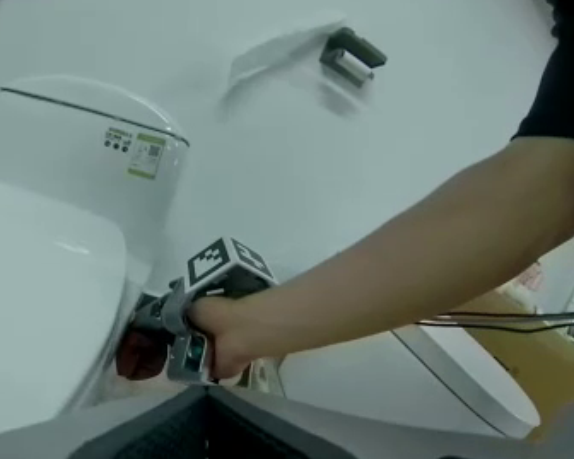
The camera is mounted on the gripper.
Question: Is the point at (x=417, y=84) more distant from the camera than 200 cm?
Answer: nope

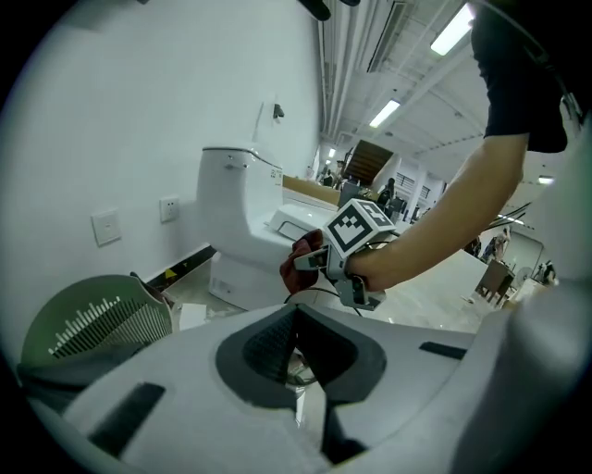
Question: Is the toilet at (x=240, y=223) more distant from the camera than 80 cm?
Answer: nope

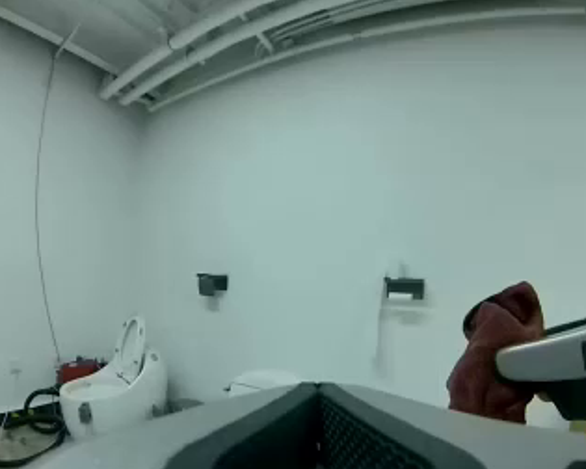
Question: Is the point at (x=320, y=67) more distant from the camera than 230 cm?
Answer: nope

